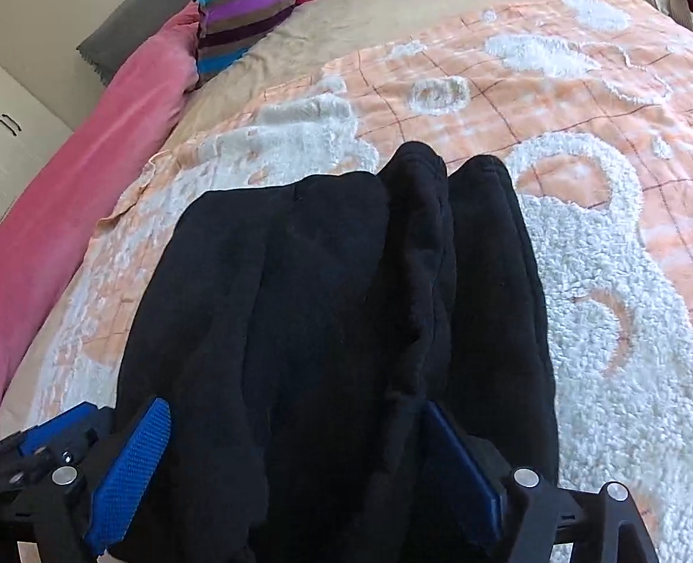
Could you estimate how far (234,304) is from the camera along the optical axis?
141mm

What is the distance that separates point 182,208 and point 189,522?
374 millimetres

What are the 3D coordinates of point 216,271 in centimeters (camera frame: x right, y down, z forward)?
(-6.2, -0.5, 16.7)

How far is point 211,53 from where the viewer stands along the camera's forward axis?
2.812 ft

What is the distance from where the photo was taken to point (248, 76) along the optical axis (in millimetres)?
669

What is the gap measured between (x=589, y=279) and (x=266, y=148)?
0.332 metres

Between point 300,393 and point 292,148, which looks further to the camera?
point 292,148

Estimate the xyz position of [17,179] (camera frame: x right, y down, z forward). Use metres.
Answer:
(-2.137, -0.749, 1.593)

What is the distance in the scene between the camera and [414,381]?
11.1cm

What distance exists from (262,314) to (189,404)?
45mm

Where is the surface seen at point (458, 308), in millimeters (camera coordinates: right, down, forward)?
(44, 10, 136)

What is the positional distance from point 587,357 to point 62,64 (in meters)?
2.915

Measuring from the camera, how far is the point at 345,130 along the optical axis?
0.317 meters

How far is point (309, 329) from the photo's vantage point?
0.134 metres

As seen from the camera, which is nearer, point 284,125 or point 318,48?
point 284,125

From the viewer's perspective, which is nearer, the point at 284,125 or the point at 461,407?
the point at 461,407

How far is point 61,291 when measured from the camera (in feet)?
1.733

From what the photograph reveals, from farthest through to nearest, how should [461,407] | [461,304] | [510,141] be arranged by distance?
1. [510,141]
2. [461,304]
3. [461,407]

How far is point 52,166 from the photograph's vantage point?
55.6cm

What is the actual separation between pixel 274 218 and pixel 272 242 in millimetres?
18

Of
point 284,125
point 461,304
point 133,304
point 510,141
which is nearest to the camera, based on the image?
point 461,304

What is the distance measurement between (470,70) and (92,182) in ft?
2.197

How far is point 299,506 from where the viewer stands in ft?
0.349
